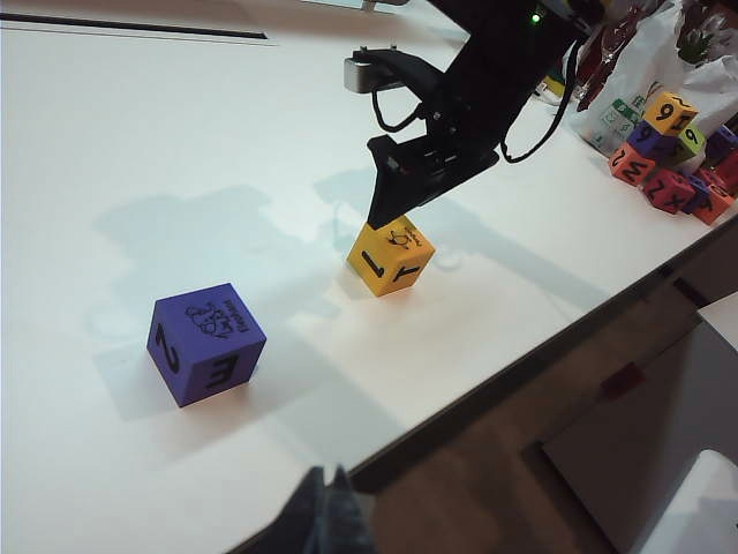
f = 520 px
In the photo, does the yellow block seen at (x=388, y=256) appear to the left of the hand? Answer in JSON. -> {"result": false}
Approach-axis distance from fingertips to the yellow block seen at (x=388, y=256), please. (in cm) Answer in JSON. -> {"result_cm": 34.4}
